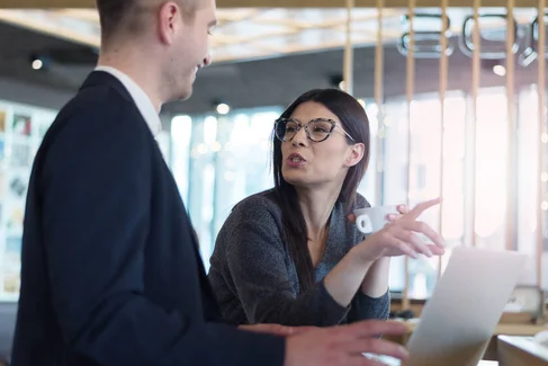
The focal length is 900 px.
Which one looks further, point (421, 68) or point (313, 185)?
point (421, 68)

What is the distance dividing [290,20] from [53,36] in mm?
2235

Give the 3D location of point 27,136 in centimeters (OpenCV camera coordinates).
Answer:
(-285, -53, 1041)

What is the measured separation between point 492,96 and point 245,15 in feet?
11.2

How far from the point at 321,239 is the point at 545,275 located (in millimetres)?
2753

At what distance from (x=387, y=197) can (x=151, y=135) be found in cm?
934

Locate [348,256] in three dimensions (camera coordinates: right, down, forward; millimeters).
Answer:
(134, 131, 1612)

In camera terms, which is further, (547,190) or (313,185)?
(547,190)

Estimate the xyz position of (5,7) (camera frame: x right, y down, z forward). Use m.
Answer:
(-2.11, -1.38, 7.04)

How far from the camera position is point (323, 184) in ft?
7.35

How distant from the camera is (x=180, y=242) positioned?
1.27 meters

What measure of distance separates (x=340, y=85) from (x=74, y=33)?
2793 millimetres

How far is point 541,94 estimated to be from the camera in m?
4.56

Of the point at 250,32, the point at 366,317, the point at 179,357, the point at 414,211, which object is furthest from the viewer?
the point at 250,32

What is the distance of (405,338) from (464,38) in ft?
7.77

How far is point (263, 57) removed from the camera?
8961 millimetres

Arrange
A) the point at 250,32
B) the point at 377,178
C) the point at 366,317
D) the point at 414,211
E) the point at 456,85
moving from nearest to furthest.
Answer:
the point at 414,211, the point at 366,317, the point at 377,178, the point at 250,32, the point at 456,85

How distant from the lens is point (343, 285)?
5.36 ft

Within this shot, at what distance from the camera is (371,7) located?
266 inches

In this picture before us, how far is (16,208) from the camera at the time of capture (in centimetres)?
1033

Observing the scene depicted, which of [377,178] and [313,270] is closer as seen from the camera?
[313,270]

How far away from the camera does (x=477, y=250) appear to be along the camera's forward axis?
4.30 ft

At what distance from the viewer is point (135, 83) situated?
135 cm
